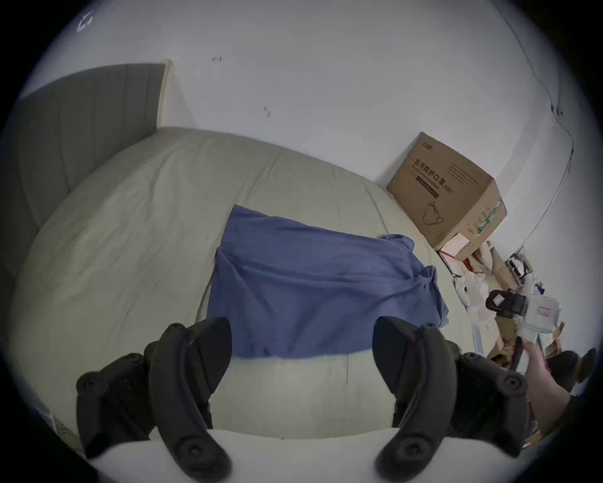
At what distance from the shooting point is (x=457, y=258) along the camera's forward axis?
0.85 metres

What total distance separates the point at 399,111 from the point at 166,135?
4.125 feet

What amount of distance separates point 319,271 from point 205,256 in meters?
0.22

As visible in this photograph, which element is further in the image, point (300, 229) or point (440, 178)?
point (440, 178)

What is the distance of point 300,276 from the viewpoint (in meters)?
0.33

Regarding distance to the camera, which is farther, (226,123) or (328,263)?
(226,123)

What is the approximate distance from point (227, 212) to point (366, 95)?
3.129ft

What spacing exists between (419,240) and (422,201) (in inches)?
12.10

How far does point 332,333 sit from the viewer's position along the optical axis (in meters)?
0.28

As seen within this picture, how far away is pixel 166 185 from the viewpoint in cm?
36.3

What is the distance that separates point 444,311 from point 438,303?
0.03m

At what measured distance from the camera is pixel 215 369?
70 millimetres

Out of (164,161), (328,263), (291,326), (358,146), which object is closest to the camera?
(291,326)

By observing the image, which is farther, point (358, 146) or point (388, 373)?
point (358, 146)

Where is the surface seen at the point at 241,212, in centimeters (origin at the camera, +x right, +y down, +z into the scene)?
(-13.8, -6.8, 39.3)

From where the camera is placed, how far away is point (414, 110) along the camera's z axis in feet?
2.48

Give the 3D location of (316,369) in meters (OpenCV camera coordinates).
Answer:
(0.022, 0.190, 0.224)

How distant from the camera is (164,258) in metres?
0.25

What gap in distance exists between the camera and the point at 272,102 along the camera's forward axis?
0.71 meters

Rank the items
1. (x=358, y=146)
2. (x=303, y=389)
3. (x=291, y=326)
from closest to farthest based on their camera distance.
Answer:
(x=303, y=389) → (x=291, y=326) → (x=358, y=146)

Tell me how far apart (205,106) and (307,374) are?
1111 millimetres

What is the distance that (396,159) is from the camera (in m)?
1.02

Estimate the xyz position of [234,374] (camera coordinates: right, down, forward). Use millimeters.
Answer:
(-88, 173, 182)
